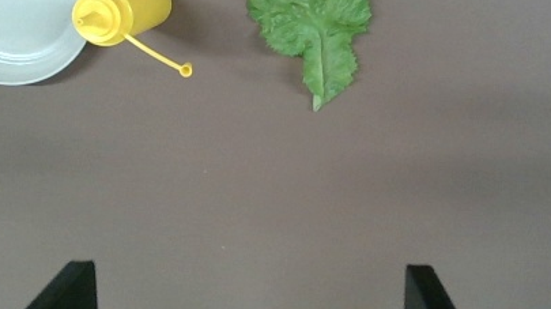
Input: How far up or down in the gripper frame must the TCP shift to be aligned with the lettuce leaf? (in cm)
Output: 8.9 up
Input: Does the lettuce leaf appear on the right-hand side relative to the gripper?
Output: yes
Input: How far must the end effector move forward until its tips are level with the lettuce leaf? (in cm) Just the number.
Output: 37.3
